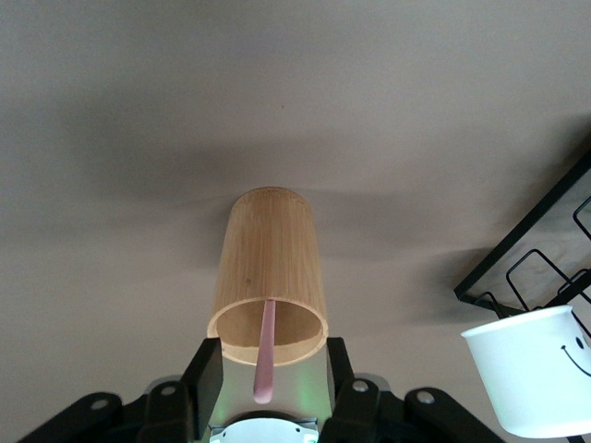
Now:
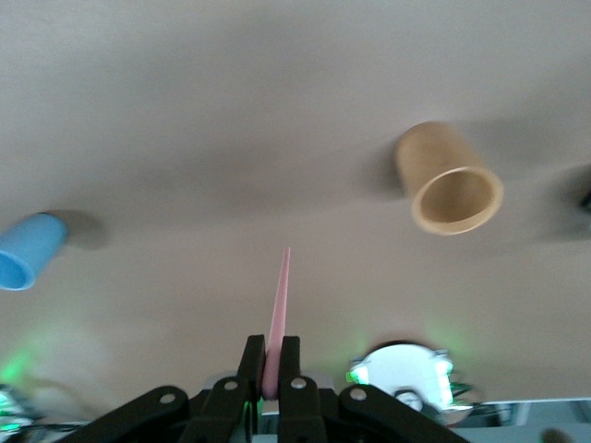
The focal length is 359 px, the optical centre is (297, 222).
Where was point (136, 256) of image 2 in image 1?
out of view
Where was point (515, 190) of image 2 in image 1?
[384, 271]
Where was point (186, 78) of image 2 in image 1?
out of view
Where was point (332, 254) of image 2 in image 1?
[166, 326]
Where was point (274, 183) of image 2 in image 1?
[67, 244]
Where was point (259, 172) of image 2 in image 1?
[40, 229]
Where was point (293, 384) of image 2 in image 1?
on the gripper
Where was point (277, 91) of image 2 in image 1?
[40, 127]
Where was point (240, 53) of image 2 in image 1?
out of view
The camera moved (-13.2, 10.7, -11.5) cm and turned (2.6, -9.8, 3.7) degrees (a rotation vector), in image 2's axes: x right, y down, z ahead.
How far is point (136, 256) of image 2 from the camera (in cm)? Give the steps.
Match in image 1: out of view, so can't triangulate
Depth by eye ≈ 60.0 cm
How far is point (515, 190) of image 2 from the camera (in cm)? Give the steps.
Match in image 1: (384, 271)
Lens distortion: small
Without the rotation = (384, 271) rotated by (-2.6, 9.8, -3.7) degrees = (457, 283)
Parallax in y = 283 - 190 = 93 px
Pixels from centre = 283 - 222 = 61 px
Depth = (focal length * move down - pixels from centre * move ahead) / parallax = (359 * 10.7 - 61 * (-11.5)) / 93 = (3841.3 - (-701.5)) / 93 = 4542.8 / 93 = 48.8 cm
